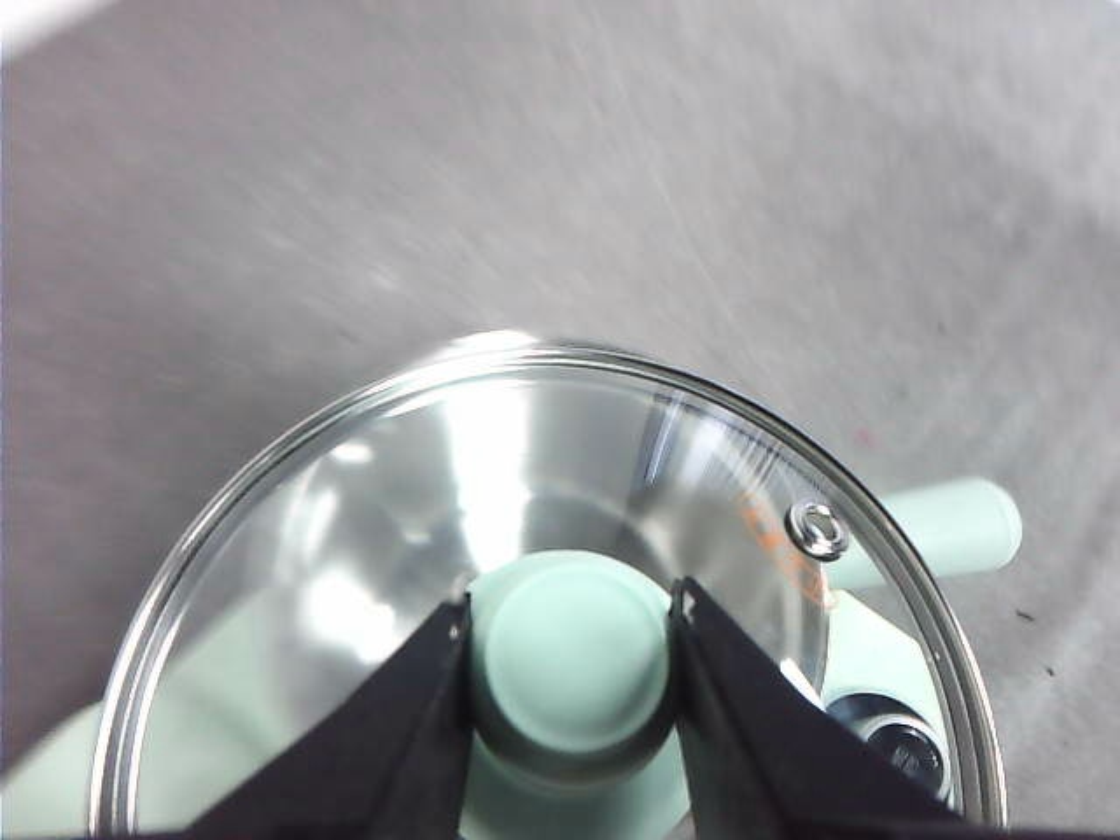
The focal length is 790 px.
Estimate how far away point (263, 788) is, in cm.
7.3
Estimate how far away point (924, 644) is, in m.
0.155
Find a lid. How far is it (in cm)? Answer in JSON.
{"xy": [515, 447], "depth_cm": 17.5}
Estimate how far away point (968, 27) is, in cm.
56.8
